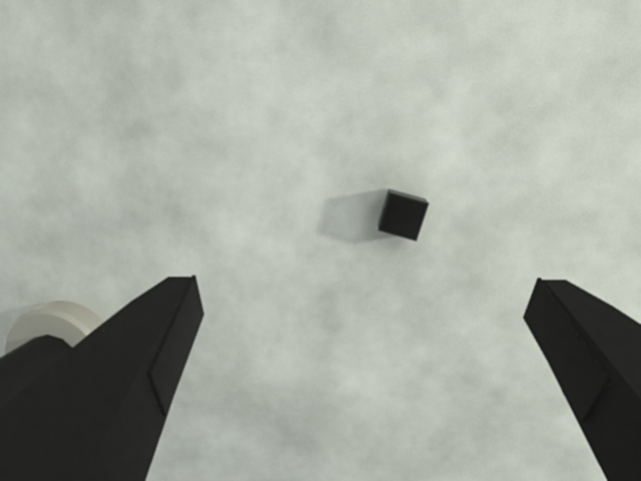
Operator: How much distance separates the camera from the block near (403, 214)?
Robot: 10.1 in
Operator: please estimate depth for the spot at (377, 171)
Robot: 10.9 in
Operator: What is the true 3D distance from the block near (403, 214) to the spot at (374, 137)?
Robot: 2.3 in
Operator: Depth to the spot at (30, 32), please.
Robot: 11.3 in
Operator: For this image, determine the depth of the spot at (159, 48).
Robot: 10.9 in
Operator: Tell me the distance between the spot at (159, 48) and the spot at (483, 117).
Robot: 8.7 in
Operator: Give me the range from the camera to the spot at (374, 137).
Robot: 10.7 in
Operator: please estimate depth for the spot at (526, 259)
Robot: 10.9 in
